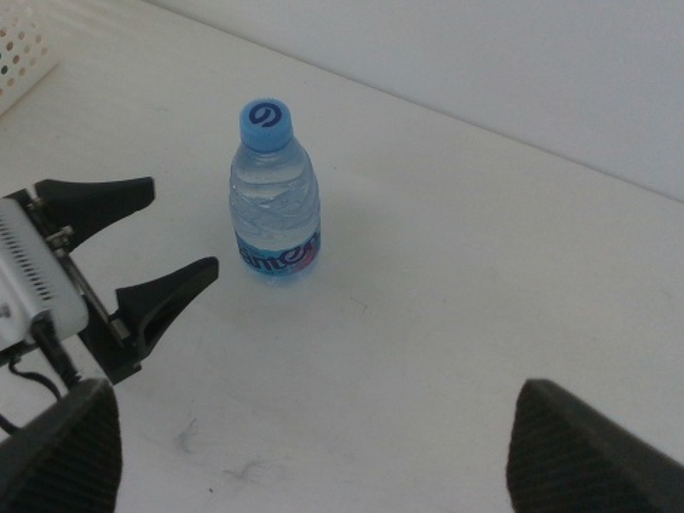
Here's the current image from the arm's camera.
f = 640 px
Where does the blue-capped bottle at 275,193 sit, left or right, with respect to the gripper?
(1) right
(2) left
(2)
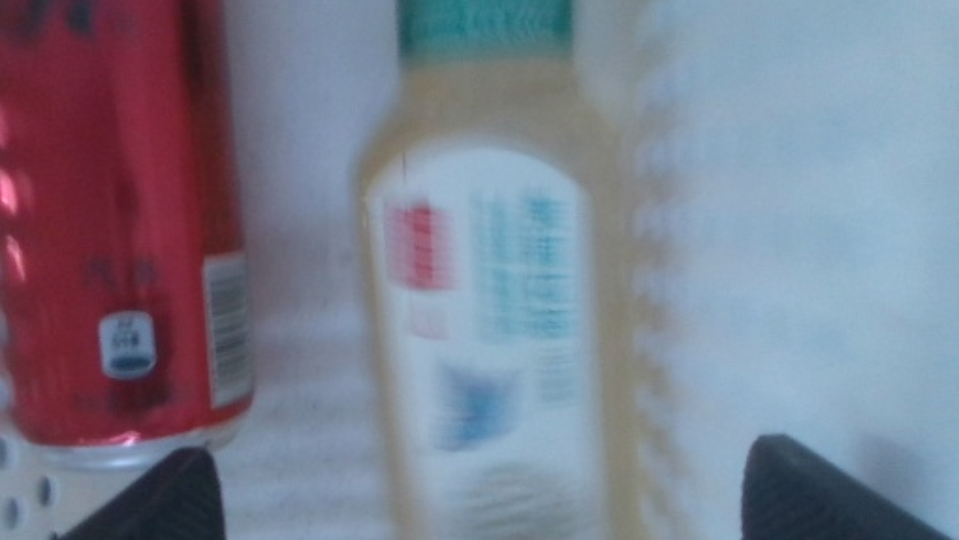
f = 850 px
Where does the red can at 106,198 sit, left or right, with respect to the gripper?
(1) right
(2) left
(2)
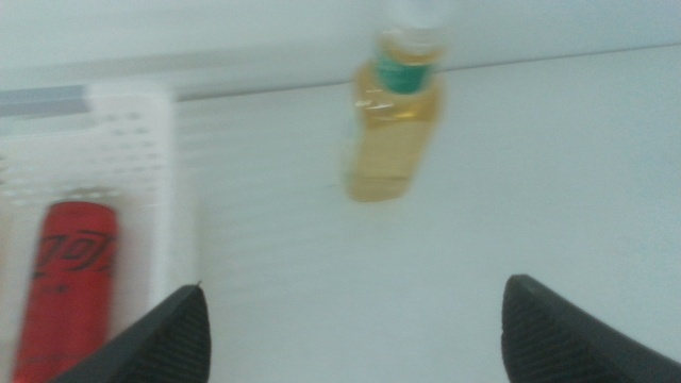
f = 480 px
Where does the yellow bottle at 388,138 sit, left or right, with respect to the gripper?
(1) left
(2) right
(2)
